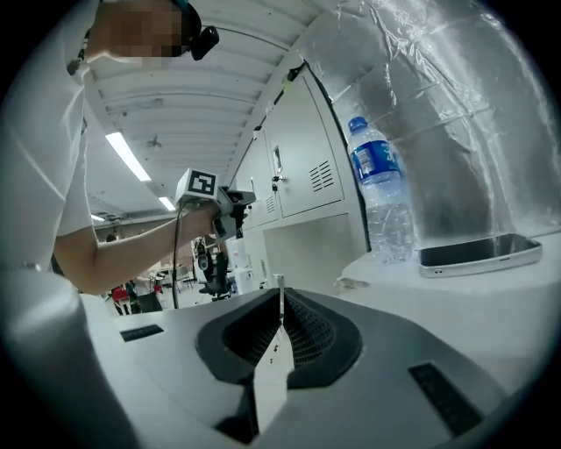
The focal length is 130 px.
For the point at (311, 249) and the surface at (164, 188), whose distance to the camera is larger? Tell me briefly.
The surface at (164, 188).

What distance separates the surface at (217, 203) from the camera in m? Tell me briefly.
0.25 m, roughly.

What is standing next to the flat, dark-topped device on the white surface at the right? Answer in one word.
Bottle

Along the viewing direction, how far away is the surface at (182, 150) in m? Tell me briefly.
Roughly 1.71 m from the viewpoint.

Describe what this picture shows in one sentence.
A fisheye view over a grey gripper shows a person in a white top holding a device with a black-and-white marker, with pale metal lockers behind and a water bottle and a flat, phone-like device on a white surface to the right.

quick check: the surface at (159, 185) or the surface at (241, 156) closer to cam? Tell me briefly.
The surface at (241, 156) is nearer the lens.

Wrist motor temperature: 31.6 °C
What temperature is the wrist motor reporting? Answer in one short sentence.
The wrist motor is at 31.6 °C.

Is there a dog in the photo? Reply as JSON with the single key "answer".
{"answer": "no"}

